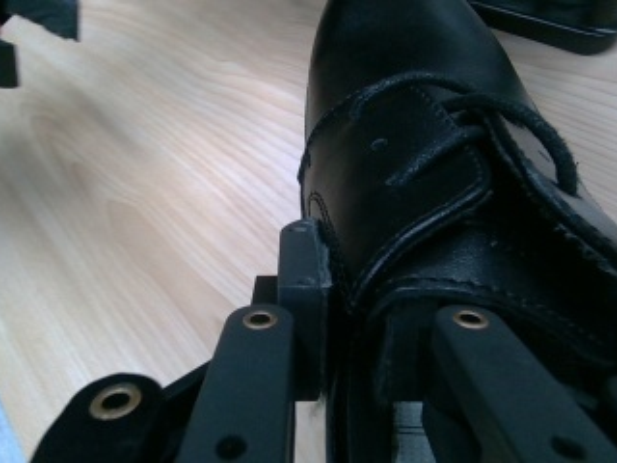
> Estimate depth: the spot at (402,394).
~79 millimeters
> how far away is the spot at (456,249) from the camera in this shot
~82 millimeters
> Tell me the distance from the camera to the spot at (236,288).
~224 millimeters
> Compared with the spot at (544,199), is the spot at (482,78) farther from the camera? (Y/N)
Y
> What's farther from the viewpoint: the spot at (174,137) or the spot at (423,137)?
the spot at (174,137)
